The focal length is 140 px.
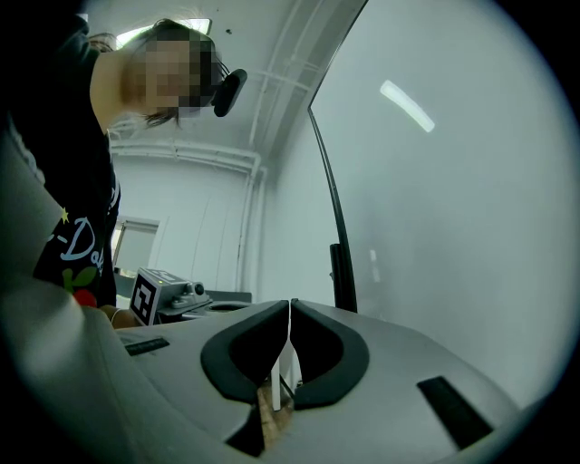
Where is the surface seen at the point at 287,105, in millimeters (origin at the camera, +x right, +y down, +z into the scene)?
(-30, -1774, 1532)

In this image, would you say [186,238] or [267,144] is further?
[267,144]

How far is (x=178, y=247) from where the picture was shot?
4.229 feet

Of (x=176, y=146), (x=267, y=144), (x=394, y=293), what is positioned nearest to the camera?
(x=394, y=293)

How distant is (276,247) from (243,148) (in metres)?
1.886

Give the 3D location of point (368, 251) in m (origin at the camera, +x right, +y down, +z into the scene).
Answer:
(0.108, 0.029, 0.171)

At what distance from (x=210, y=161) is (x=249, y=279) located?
5.717 feet

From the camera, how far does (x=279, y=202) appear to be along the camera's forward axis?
1.787m

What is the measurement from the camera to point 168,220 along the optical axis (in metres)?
1.333

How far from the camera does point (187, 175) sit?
1632mm

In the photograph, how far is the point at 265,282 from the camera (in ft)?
4.933

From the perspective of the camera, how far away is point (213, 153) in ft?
5.501

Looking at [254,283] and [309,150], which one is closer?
[309,150]

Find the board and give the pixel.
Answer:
(443, 200)

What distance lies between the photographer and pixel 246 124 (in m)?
1.833

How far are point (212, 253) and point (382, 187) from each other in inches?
64.69

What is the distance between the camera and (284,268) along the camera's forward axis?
51.87 inches

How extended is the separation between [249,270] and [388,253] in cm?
153.4
